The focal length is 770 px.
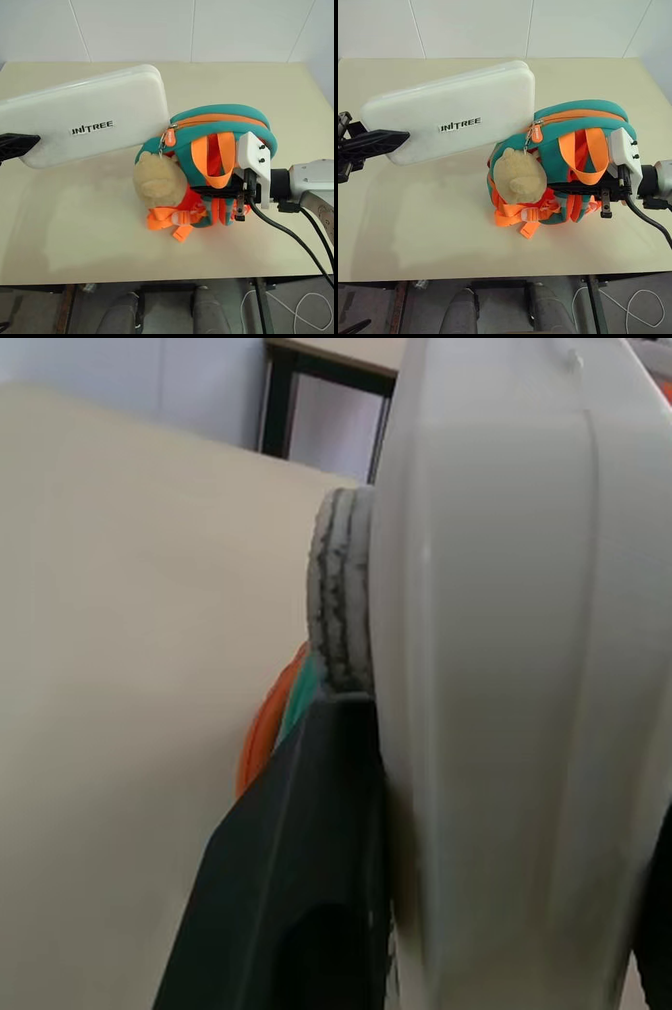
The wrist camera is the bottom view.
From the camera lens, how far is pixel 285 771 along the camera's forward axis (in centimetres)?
7.0

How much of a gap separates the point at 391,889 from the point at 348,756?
0.015m

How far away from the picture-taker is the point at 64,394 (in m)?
0.824

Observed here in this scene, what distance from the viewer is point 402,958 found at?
0.268 feet

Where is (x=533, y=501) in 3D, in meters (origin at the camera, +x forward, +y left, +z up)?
(0.057, -0.015, 0.013)

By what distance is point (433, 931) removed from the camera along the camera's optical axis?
7.2 centimetres

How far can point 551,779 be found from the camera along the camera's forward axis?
0.060 meters

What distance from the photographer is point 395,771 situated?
66 millimetres

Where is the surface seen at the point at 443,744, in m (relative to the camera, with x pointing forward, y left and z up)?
(0.060, -0.009, -0.006)

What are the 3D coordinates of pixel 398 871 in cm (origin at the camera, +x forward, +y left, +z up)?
(7.2, -0.6, -1.8)

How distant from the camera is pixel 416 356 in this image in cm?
7.7

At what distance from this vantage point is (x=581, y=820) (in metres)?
0.062

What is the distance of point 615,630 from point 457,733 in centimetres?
1.5

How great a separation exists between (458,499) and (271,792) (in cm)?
3.0

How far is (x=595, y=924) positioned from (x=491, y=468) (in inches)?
1.68

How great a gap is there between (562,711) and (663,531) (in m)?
0.016

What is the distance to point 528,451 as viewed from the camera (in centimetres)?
5.8
